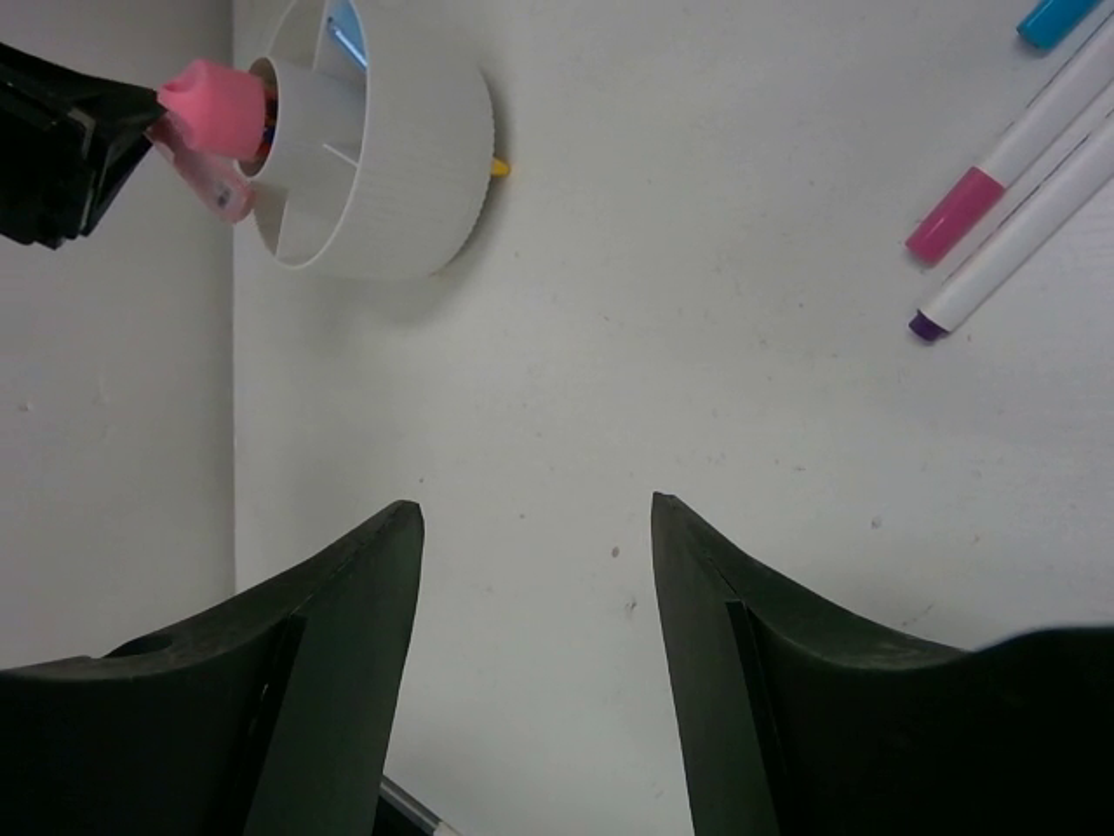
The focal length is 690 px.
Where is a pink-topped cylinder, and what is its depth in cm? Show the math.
Pixel: (214, 96)
Edges: (201, 152), (222, 66)
Span in pixels = √((222 - 201)² + (152 - 66)²) = 89 px
Real span ≈ 4.2 cm
Distance from the camera = focal length × real span / span in pixels = 690 × 4.2 / 89 = 32.6 cm
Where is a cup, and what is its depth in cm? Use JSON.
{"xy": [409, 175], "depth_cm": 34.5}
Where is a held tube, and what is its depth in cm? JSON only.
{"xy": [220, 185], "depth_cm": 37.2}
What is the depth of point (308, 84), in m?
0.341
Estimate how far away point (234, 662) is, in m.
0.066
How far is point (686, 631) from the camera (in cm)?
10.9
